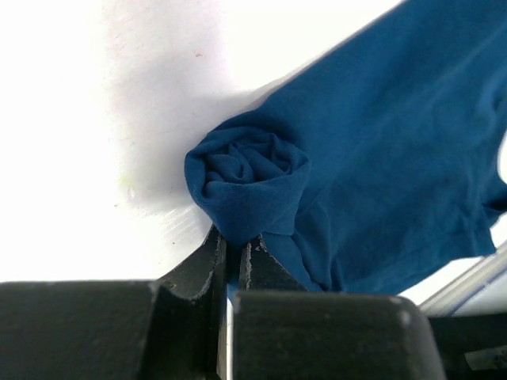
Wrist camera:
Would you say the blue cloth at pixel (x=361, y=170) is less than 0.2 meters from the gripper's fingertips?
Yes.
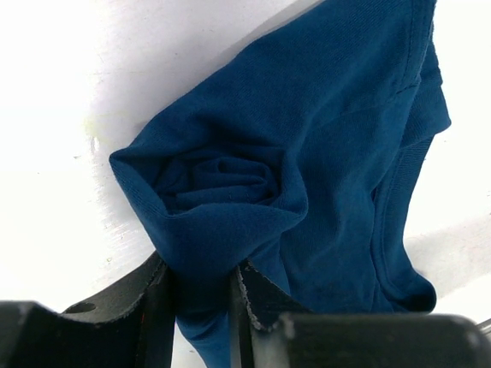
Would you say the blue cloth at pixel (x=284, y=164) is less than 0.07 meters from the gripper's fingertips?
Yes.
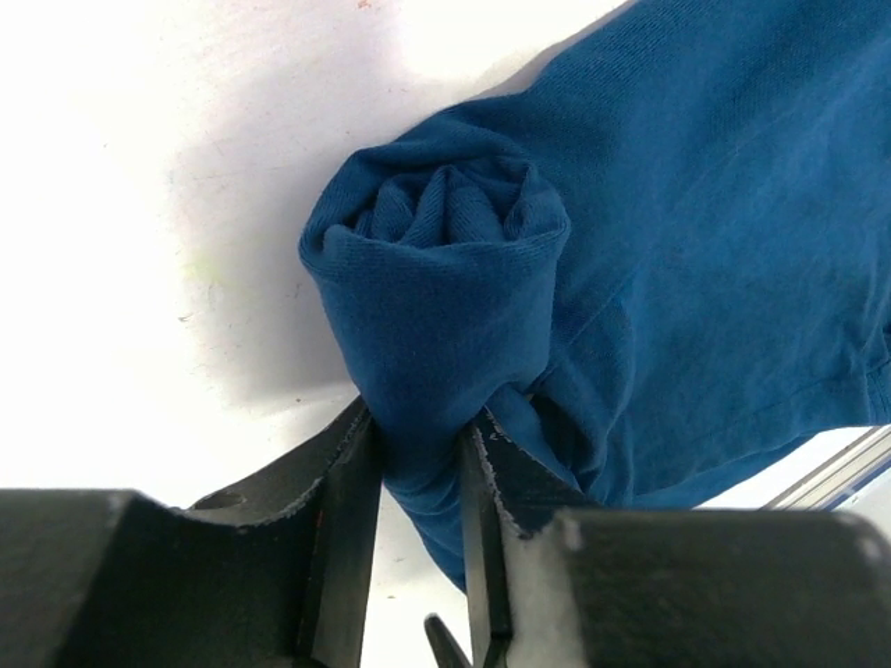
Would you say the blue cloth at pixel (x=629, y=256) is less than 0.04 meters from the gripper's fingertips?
No.
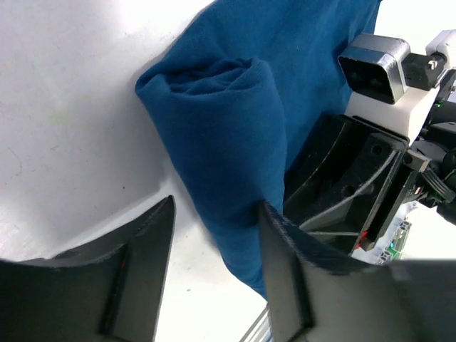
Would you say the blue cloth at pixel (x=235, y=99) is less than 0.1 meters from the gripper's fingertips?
Yes.
